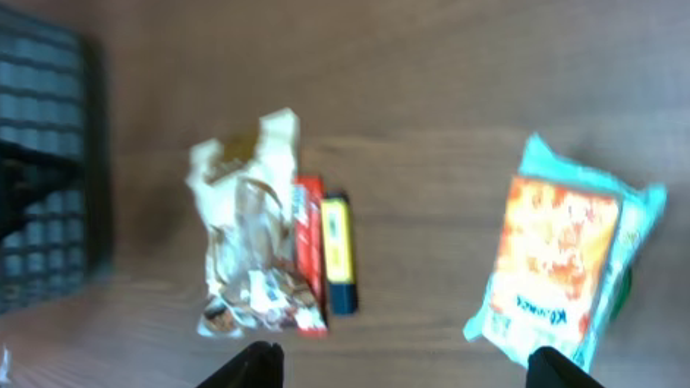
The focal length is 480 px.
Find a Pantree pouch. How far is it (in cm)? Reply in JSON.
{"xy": [579, 220], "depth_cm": 22.9}
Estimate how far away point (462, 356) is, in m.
0.404
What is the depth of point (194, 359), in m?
0.573
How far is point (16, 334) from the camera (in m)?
0.796
